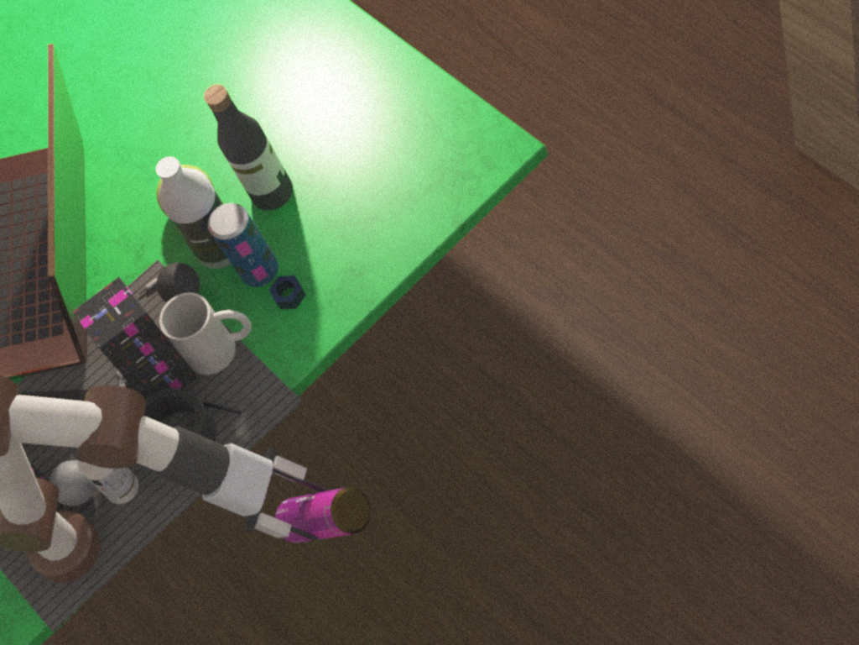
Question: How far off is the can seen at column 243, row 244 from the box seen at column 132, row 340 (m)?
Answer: 0.19 m

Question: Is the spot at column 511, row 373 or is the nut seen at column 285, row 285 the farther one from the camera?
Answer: the spot at column 511, row 373

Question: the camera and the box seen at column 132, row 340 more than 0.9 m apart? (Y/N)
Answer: Y

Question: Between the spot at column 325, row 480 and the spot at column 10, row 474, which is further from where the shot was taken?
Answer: the spot at column 325, row 480

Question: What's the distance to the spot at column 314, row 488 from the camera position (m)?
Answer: 2.15 m

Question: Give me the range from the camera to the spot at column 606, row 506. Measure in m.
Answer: 3.06 m

